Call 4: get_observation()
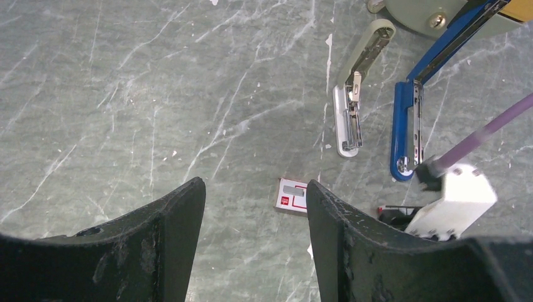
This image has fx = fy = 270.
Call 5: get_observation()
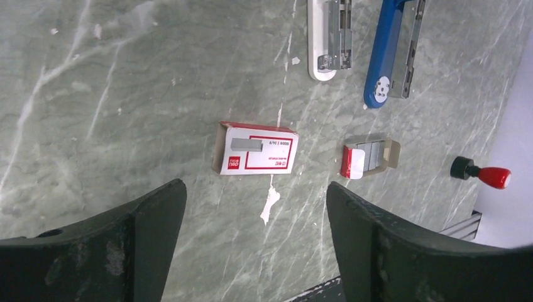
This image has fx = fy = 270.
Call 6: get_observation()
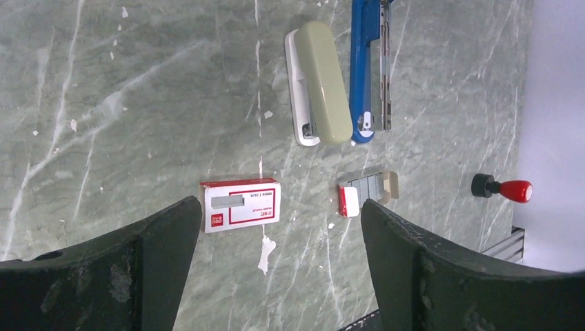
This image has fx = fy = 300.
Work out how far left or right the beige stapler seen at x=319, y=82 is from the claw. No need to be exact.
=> Right by 3 cm
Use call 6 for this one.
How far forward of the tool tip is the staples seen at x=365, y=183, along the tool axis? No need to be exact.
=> 12 cm
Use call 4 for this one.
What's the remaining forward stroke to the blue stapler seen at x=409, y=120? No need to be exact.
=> 21 cm
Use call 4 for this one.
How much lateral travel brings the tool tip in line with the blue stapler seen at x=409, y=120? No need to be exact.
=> Right by 21 cm
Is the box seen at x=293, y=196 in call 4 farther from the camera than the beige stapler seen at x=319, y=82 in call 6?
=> Yes
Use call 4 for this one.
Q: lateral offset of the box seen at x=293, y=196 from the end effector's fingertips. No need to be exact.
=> Right by 4 cm
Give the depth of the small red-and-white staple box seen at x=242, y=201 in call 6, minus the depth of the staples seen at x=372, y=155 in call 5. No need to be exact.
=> -7 cm
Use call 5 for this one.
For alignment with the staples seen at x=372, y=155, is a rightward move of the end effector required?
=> Yes
